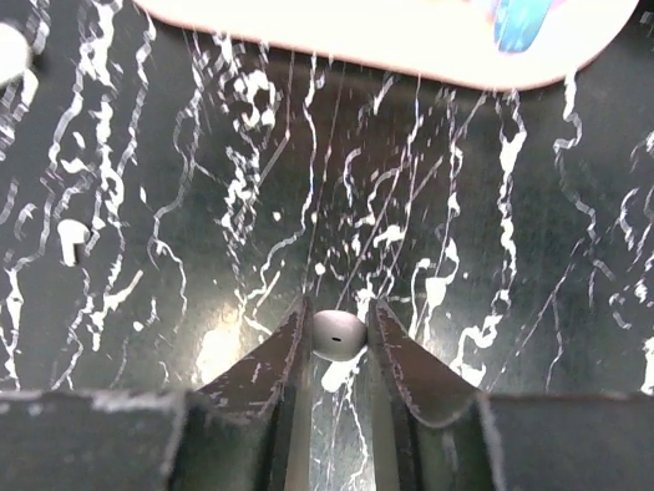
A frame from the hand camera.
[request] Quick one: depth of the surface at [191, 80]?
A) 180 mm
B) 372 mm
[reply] B)
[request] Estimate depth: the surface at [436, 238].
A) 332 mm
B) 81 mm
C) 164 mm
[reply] A)
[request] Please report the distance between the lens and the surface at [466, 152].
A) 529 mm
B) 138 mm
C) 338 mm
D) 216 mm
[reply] C)
